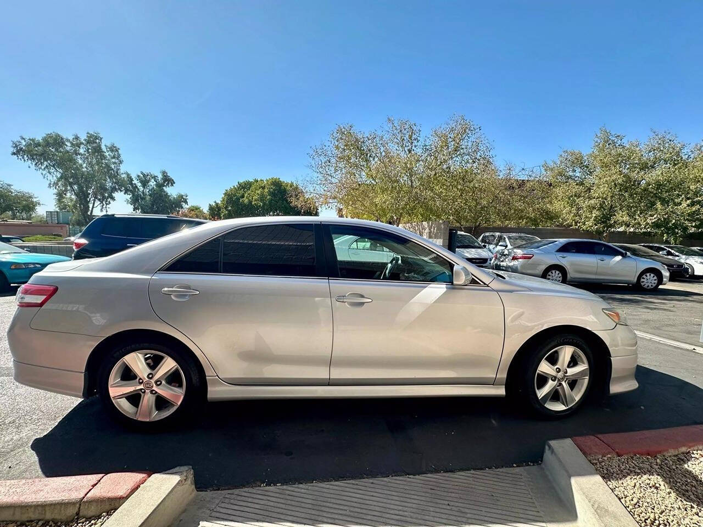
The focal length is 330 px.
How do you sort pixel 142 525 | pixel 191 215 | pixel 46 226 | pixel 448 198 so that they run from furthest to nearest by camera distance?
1. pixel 191 215
2. pixel 46 226
3. pixel 448 198
4. pixel 142 525

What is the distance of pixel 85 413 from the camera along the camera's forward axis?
9.02 ft

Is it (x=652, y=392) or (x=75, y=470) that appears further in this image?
(x=652, y=392)

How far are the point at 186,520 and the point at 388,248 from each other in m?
2.21

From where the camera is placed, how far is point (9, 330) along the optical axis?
7.80 ft

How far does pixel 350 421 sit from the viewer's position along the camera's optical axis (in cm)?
272

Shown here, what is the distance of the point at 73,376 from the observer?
2.37 meters

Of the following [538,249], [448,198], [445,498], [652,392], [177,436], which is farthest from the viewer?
[448,198]

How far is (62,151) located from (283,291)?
45.4 metres

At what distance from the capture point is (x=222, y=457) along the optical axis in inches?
89.2

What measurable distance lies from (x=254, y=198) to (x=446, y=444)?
60.0 m

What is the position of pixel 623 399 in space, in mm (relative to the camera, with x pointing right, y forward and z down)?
(2630, 3141, 1319)

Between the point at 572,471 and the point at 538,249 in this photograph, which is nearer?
the point at 572,471

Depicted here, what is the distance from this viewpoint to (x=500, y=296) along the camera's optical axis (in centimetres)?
257

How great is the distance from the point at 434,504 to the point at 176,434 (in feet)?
6.29

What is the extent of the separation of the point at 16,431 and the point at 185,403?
1348mm

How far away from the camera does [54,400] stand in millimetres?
2975

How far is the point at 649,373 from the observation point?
376 centimetres

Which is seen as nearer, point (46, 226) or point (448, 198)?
point (448, 198)

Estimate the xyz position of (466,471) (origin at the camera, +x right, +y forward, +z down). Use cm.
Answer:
(76, 216, 138)

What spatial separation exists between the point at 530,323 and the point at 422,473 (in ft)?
4.57

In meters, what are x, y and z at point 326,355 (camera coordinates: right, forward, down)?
(-0.19, 2.46, 0.70)

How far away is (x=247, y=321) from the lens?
7.86 ft
